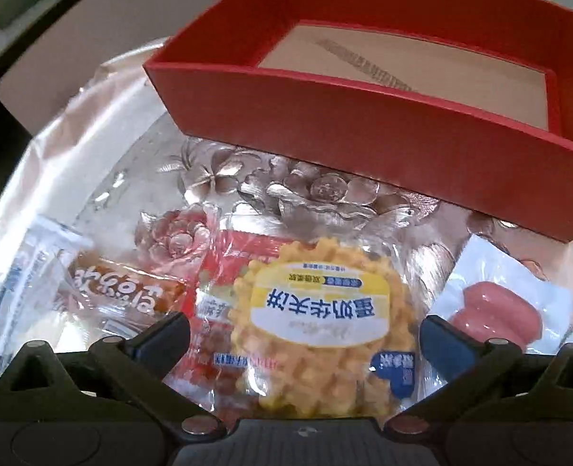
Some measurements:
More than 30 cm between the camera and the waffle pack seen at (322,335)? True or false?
false
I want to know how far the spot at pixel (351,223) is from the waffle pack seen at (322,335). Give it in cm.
Around 8.4 cm.
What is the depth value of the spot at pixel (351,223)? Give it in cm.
Somewhere near 19.2 cm.
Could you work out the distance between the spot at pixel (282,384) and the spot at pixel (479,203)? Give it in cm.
My estimate is 13.7 cm.
